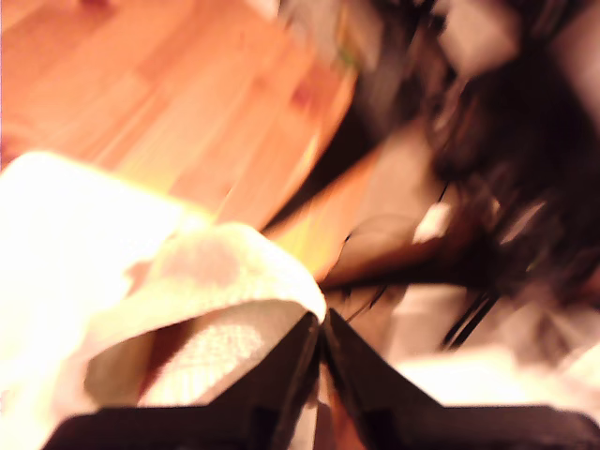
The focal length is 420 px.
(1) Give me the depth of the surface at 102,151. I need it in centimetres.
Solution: 36.3
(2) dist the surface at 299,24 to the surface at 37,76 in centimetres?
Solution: 29.7
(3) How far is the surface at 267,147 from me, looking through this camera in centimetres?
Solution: 44.1
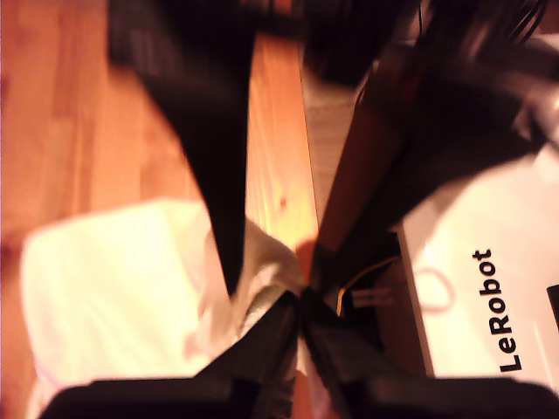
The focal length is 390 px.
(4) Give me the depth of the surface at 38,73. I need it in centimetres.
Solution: 43.7
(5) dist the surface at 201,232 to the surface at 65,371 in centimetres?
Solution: 16.7
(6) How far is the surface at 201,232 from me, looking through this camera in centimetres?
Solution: 39.5
